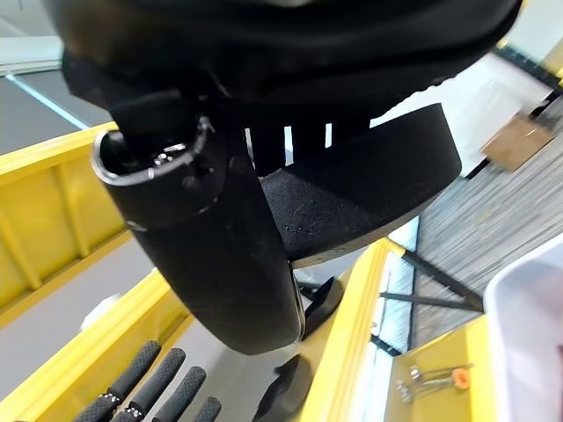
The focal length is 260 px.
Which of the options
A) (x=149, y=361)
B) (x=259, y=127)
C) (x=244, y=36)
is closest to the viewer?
(x=244, y=36)

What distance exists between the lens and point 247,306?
7.9 cm

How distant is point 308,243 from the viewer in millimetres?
79

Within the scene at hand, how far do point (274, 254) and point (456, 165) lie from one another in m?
0.06

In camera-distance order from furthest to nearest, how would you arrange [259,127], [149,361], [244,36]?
1. [149,361]
2. [259,127]
3. [244,36]

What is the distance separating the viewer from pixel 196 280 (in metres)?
0.07

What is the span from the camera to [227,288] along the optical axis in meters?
0.07

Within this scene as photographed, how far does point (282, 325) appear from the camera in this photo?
8.8cm

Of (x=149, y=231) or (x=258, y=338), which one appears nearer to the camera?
(x=149, y=231)

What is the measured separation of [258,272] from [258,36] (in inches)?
2.14

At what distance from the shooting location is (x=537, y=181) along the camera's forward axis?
4.336ft

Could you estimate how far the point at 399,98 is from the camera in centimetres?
6.6

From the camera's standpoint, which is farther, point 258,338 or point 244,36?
point 258,338

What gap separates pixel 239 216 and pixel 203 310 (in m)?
0.03

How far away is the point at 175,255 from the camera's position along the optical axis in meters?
0.07

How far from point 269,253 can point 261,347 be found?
1.57 inches

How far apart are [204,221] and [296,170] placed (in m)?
0.03

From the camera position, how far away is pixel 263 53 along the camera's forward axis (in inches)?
1.96

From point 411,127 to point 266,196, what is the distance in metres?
0.05

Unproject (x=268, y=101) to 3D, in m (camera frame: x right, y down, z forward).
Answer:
(-0.002, -0.026, 0.059)

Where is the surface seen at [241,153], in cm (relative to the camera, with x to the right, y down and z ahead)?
(-0.9, -1.6, 6.5)

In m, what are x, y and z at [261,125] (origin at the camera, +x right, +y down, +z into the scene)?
(-0.004, -0.024, 0.069)

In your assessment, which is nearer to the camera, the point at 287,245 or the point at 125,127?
the point at 125,127
